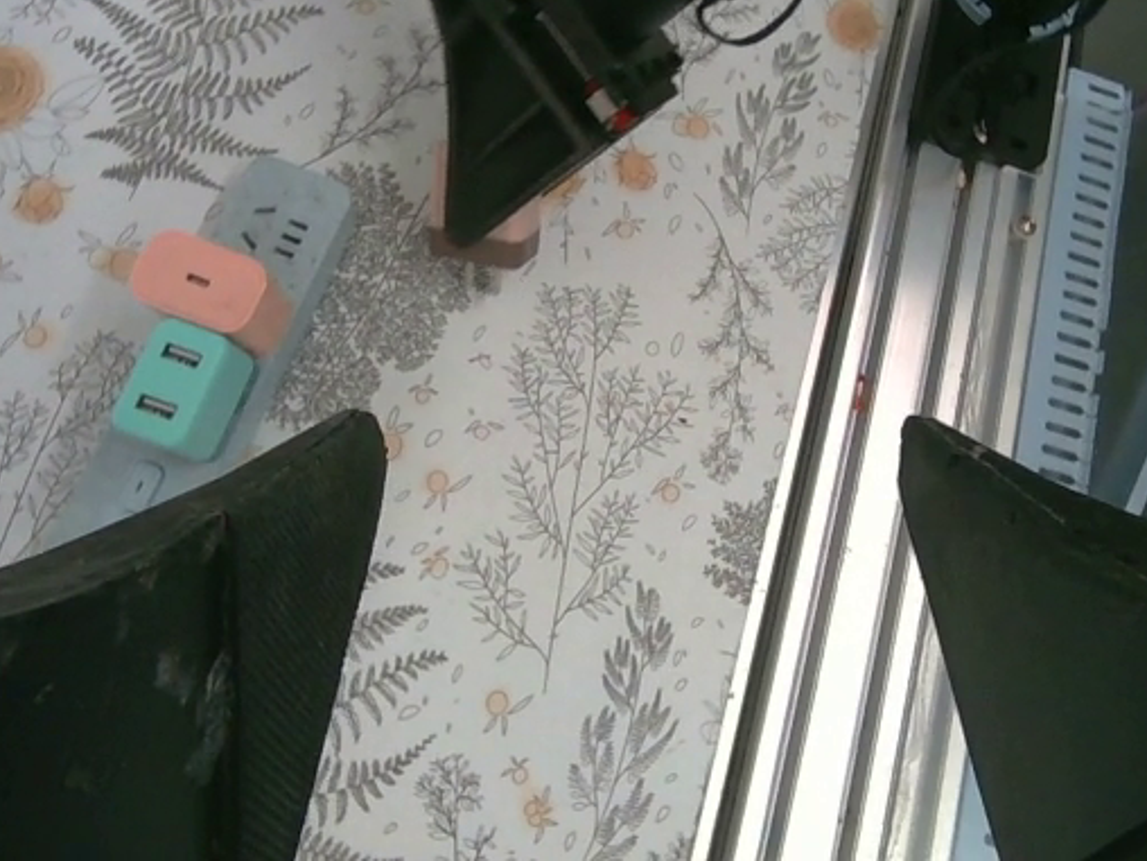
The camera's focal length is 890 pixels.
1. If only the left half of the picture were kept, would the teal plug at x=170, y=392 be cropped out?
no
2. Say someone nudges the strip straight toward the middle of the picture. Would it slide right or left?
right
